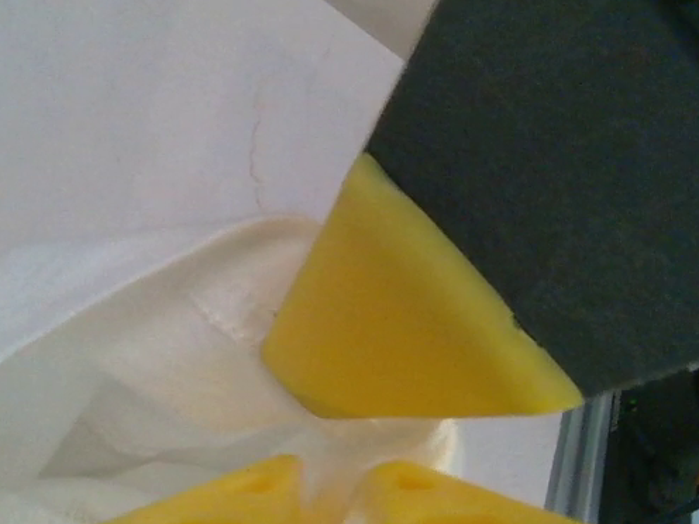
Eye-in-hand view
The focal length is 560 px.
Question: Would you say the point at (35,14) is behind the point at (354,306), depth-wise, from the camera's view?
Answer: yes

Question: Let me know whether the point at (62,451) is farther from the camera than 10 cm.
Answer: yes

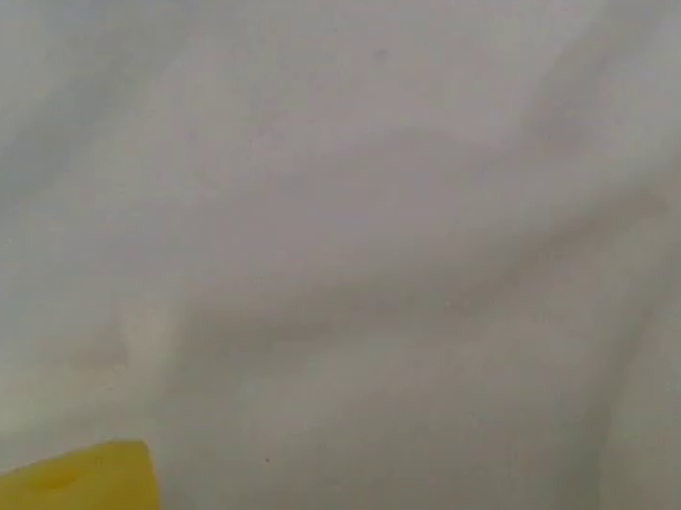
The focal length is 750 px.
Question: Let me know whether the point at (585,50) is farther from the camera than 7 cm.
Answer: yes

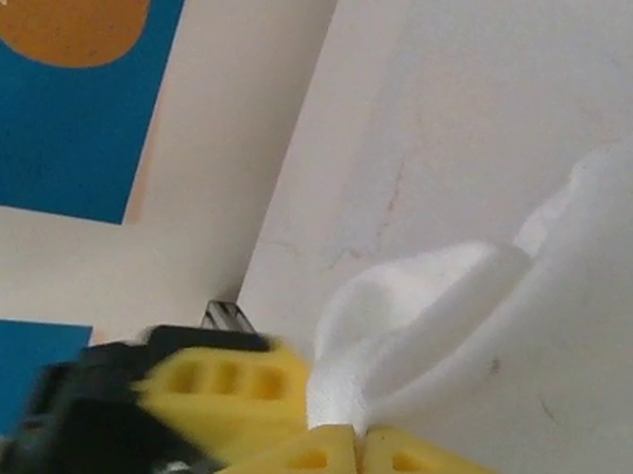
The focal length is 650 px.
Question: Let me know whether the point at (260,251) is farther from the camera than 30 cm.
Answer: yes

